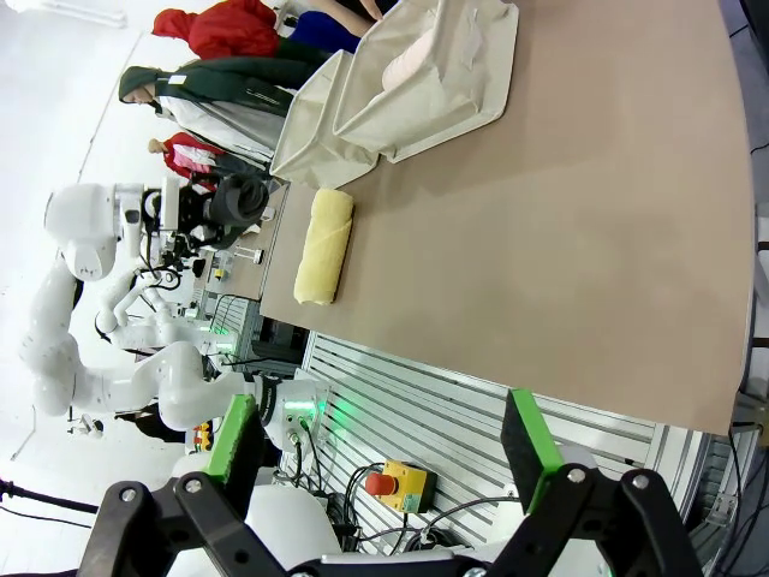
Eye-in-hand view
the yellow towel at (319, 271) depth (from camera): 77.8 cm
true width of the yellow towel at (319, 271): 7.6 cm
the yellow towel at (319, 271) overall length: 21.3 cm
